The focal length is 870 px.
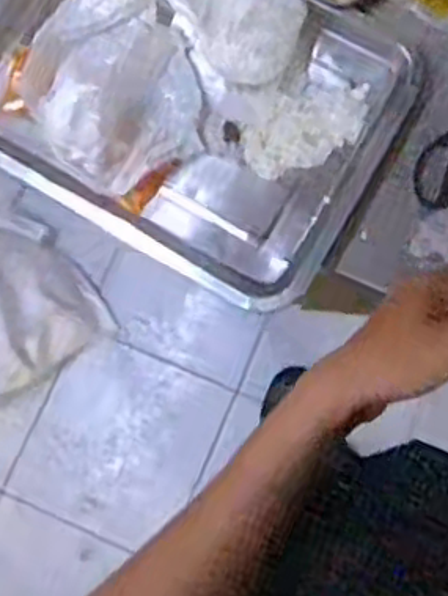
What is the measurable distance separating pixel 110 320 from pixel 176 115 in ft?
3.060

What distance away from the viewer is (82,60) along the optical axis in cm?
71.9

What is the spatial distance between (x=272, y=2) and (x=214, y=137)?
0.128 metres

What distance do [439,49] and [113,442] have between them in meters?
1.157

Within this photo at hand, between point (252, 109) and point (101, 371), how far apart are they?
3.325 feet

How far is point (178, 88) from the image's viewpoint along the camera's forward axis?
738 mm

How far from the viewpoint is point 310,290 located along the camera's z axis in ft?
2.332

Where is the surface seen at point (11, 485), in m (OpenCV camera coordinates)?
(-0.372, 0.324, 1.716)

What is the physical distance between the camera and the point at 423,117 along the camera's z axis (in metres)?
0.699

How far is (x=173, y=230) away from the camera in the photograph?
0.729m

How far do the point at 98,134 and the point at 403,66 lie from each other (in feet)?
0.851

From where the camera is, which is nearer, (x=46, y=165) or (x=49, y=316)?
(x=46, y=165)

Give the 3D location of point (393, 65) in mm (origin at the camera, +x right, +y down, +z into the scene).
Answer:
(143, -196, 715)

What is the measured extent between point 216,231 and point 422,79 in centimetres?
21.4

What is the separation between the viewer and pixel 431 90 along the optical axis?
701 millimetres

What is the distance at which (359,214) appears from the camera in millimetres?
707

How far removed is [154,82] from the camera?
28.75 inches

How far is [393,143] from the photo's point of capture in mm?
700

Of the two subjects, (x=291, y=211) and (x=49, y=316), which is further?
(x=49, y=316)

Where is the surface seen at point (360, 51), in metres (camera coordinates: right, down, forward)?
(0.116, -0.212, 0.726)
